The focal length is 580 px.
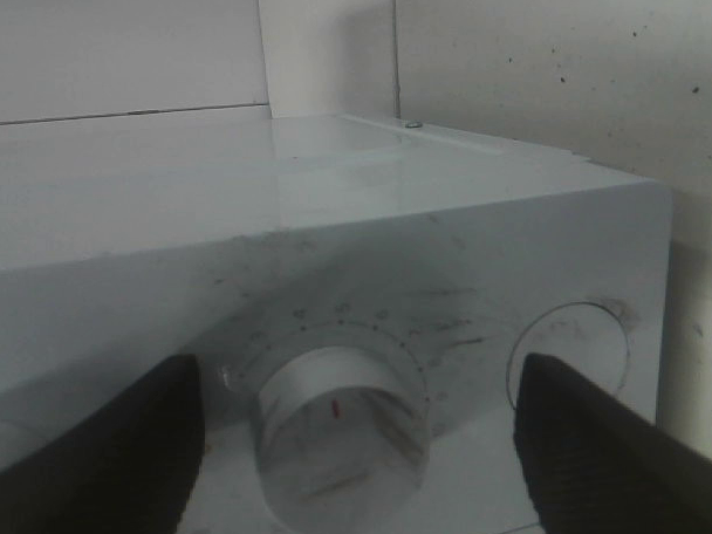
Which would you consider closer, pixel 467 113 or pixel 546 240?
pixel 546 240

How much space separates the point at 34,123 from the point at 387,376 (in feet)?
2.517

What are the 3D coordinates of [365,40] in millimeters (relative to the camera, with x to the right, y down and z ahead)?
(7, -168, 429)

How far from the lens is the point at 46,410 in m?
0.119

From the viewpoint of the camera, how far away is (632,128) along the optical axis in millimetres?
182

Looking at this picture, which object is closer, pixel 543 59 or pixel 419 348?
pixel 419 348

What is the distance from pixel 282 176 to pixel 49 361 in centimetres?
8.8

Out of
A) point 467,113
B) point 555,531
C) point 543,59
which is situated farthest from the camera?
point 467,113

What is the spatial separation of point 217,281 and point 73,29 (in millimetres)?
750

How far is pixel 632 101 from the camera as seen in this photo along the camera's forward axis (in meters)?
0.180

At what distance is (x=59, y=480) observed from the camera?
0.075m

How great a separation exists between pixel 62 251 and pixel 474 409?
0.331 ft

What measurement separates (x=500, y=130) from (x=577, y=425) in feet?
0.617

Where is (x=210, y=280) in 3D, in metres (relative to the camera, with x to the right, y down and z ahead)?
(-0.030, 0.003, 0.121)

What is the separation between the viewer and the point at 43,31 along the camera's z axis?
0.717 metres

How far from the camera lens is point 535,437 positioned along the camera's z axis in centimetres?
11.1

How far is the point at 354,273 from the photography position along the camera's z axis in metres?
0.129

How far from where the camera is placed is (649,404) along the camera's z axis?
0.164 meters

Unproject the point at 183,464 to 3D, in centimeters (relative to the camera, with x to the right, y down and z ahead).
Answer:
(-3.3, 3.7, 11.2)

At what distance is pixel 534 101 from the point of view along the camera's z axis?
0.758 feet

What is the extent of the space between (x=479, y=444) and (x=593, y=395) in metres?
0.058

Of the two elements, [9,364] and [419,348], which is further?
[419,348]

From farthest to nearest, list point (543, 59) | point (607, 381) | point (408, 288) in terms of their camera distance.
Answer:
point (543, 59)
point (607, 381)
point (408, 288)
